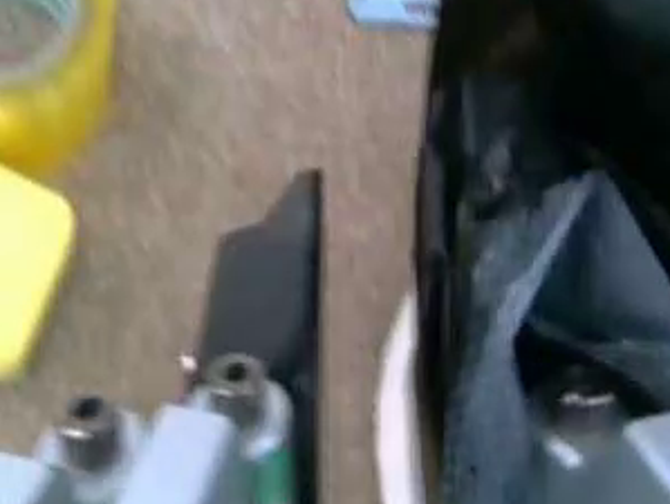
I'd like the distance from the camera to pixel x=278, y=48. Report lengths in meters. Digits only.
0.458
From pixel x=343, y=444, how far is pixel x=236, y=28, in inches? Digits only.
8.2
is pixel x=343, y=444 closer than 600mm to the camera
yes
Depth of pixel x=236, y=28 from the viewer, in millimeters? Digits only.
454
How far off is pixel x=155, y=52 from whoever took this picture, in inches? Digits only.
16.9
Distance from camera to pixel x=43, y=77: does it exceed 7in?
yes
